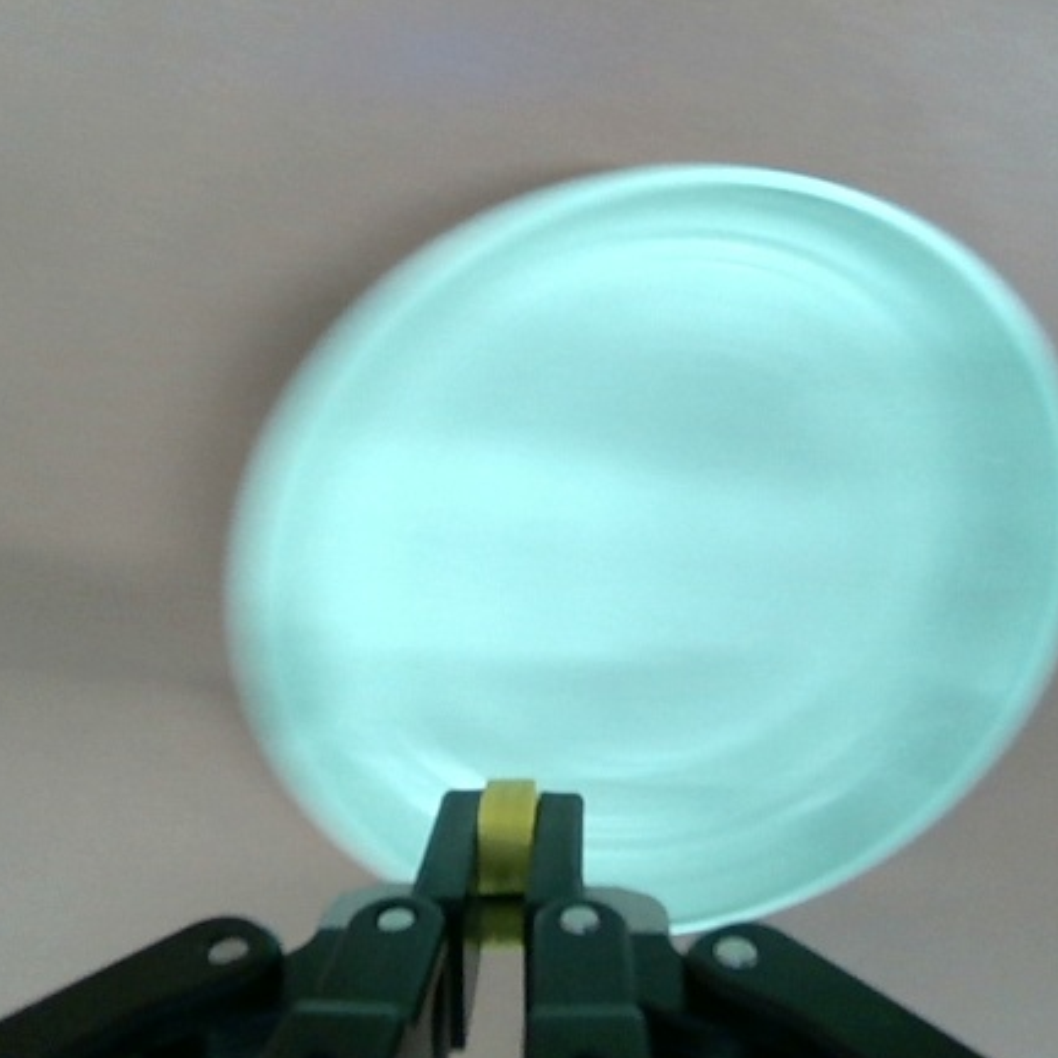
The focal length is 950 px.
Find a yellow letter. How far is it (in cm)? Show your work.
Pixel: (505, 833)
Opposite edges: (492, 943), (510, 780)
Span in the image = √((510 - 492)² + (943 - 780)²) = 164 px
True span ≈ 2.4 cm
Distance = focal length × true span / span in the image = 950 × 2.4 / 164 = 13.9 cm
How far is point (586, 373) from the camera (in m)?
0.217
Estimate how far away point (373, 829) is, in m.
0.234
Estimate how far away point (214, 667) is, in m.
0.238
